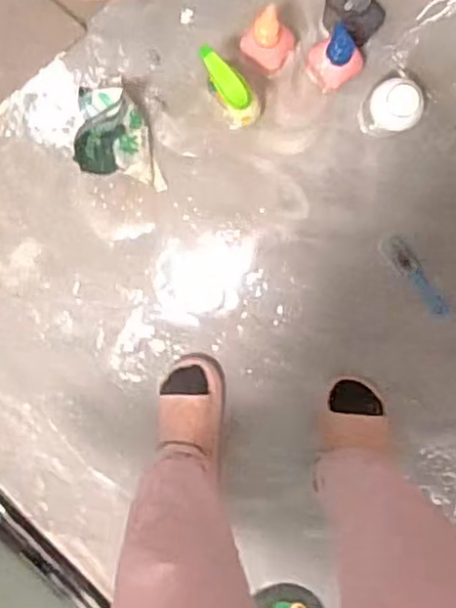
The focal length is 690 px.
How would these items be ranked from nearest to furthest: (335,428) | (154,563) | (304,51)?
1. (154,563)
2. (304,51)
3. (335,428)

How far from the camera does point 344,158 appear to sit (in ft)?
3.531

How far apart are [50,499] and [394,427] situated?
58.2 centimetres

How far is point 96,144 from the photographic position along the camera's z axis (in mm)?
990

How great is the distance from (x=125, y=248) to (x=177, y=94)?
26.0 centimetres

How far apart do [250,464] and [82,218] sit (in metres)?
0.485

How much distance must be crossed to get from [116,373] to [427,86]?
26.72 inches

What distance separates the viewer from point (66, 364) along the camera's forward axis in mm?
1165

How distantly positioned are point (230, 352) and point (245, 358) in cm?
2.6

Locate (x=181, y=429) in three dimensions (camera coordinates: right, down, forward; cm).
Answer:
(-7.1, 19.0, 108.5)

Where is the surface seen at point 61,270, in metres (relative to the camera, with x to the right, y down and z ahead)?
(-0.271, -0.056, 1.136)

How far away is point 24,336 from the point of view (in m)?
1.162

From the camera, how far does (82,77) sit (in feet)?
3.496

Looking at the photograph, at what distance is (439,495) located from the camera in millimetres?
1105

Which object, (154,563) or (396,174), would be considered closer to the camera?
(154,563)

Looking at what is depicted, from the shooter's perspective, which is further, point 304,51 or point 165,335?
point 165,335

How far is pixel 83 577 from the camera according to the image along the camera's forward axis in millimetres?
1202

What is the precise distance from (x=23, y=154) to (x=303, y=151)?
0.447 m

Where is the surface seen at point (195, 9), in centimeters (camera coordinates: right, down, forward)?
(-5.2, -46.4, 104.9)

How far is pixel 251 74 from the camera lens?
1.061m

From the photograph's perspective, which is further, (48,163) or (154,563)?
(48,163)

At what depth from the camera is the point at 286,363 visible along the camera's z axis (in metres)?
1.129

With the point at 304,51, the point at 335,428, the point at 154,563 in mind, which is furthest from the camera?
the point at 335,428
